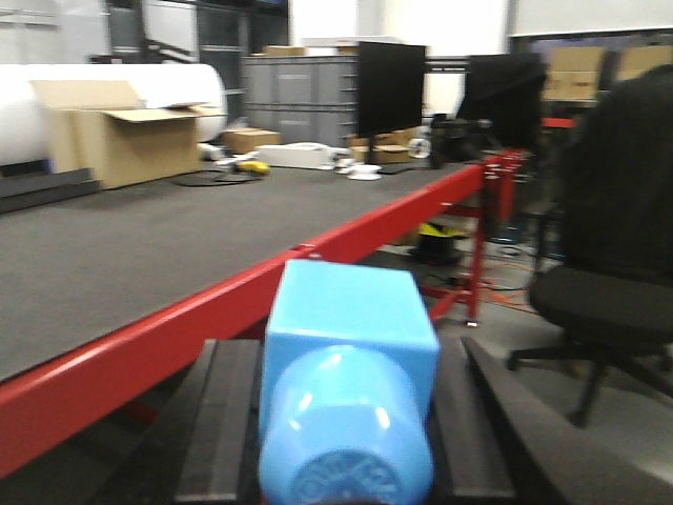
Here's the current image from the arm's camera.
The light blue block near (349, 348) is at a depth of 0.1 m.
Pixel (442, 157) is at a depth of 2.0 m.
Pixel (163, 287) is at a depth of 0.9 m.
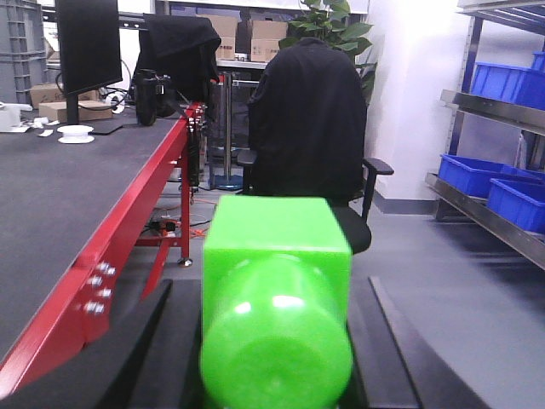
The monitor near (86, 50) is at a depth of 1.4 m.
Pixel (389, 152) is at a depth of 2.9 m.
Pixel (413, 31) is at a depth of 2.6 m.
